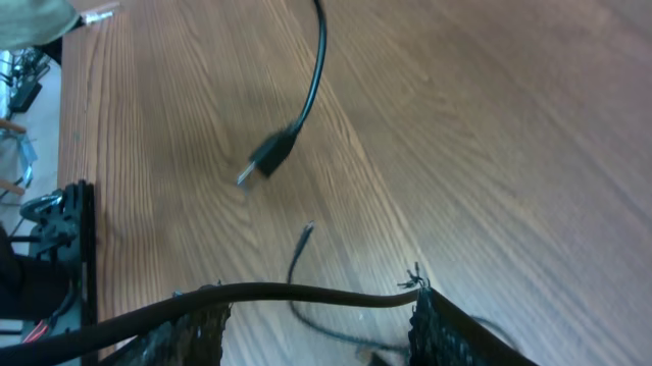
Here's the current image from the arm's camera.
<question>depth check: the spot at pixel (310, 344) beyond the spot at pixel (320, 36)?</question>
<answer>no</answer>
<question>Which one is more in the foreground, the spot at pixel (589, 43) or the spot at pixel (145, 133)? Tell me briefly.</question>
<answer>Should be the spot at pixel (589, 43).</answer>
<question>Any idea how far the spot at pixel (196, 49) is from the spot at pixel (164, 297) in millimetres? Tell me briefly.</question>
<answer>~405 mm</answer>
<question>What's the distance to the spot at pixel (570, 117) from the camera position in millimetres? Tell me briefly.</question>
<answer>376 mm, roughly.</answer>
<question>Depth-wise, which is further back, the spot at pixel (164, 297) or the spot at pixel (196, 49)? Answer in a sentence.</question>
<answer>The spot at pixel (196, 49) is the farther one.</answer>
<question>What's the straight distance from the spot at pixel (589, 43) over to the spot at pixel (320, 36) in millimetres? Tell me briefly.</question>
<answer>approx 354 mm</answer>
